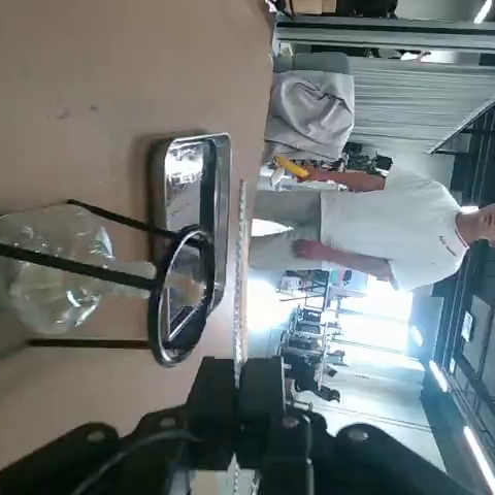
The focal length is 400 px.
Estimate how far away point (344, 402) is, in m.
6.29
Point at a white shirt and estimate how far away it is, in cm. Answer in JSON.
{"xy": [402, 224], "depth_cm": 168.0}
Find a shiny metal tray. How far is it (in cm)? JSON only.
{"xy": [189, 167], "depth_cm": 49.7}
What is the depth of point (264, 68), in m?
0.77
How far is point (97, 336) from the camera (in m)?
0.36
